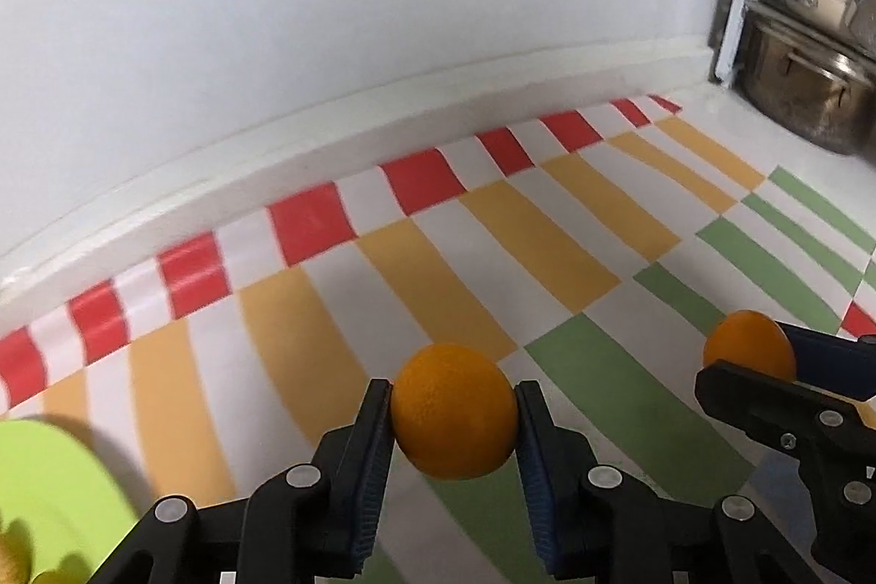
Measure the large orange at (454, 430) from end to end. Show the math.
Physical span ≈ 3.2 cm
Edge pixels: (454, 344), (454, 478)
Apparent span = 478 − 344 = 134 px
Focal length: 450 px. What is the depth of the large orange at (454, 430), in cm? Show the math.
Distance = focal length × physical span ÷ apparent span = 450 × 3.2 ÷ 134 = 10.7 cm
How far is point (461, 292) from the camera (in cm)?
22.2
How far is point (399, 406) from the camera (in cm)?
10.2
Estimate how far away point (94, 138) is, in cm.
16.6
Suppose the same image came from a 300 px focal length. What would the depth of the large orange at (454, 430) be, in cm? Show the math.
Distance = focal length × physical span ÷ apparent span = 300 × 3.2 ÷ 134 = 7.2 cm
